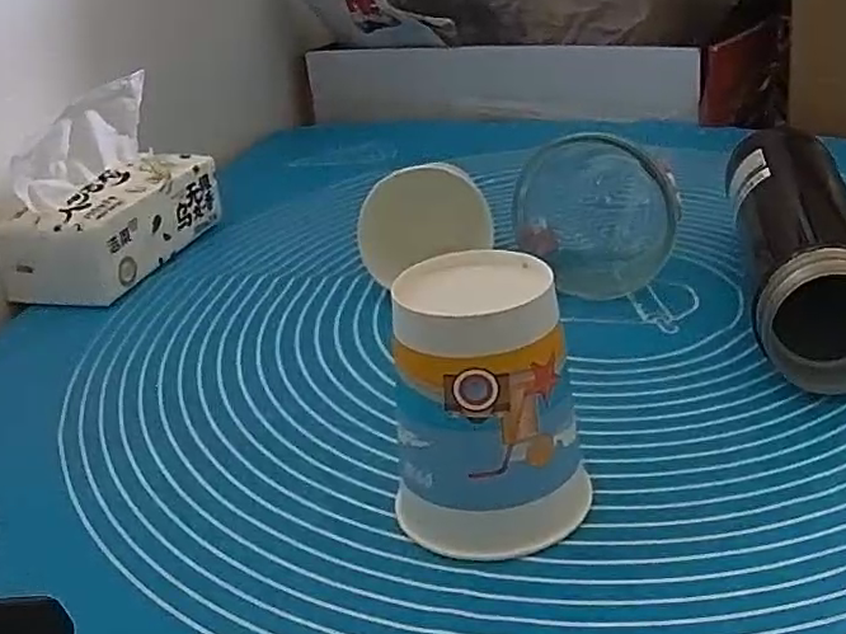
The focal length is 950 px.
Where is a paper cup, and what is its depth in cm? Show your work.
Location: (494, 483)
Endpoints: (488, 250), (495, 559)
Size in the image = sqrt((495 - 488)**2 + (559 - 250)**2) = 309 px
Physical size ~ 10.1 cm
Depth = focal length * physical size / size in the image = 950 * 10.1 / 309 = 31.1 cm
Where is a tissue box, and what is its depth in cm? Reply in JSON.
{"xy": [121, 225], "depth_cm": 49.2}
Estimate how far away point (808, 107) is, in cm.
77.7
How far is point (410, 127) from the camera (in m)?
0.78
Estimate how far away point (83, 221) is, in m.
0.47
